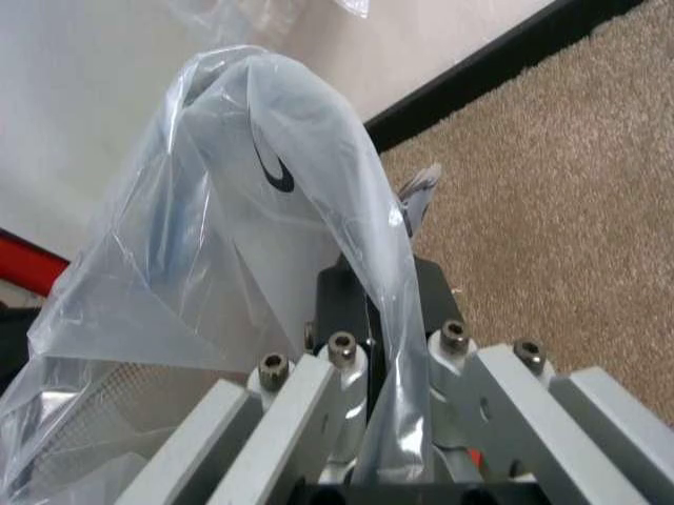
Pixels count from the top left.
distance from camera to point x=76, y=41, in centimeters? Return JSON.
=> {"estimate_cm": 41.4}
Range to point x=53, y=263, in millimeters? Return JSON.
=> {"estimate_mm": 793}
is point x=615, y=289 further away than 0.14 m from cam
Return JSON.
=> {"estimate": true}
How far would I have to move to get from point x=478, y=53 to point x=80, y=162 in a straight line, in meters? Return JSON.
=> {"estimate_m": 0.613}
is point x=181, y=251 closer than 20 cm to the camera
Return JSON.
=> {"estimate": true}
